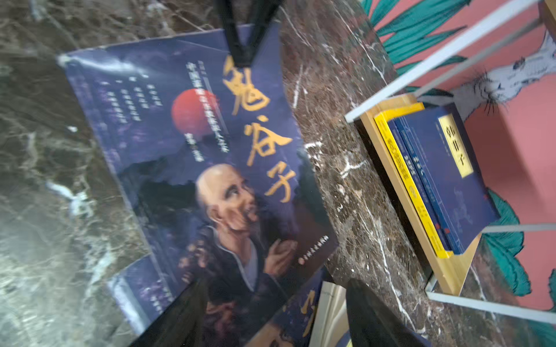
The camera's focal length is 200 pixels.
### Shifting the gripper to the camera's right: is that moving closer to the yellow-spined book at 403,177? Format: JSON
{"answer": "yes"}

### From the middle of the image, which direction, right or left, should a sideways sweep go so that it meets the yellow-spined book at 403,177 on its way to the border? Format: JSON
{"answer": "right"}

